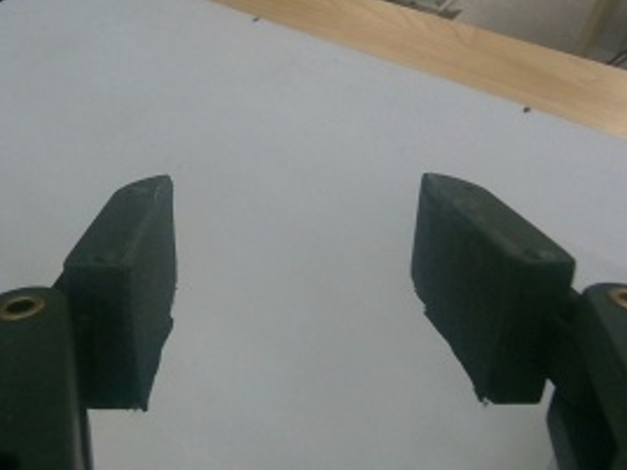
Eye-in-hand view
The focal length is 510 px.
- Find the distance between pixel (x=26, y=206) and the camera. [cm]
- 26.2cm.
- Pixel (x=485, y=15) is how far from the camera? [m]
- 1.673m.
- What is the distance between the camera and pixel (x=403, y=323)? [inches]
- 9.0in.
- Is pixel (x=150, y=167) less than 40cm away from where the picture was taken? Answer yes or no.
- Yes.
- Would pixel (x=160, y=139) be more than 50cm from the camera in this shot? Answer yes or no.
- No.
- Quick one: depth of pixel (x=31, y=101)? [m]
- 0.314m.
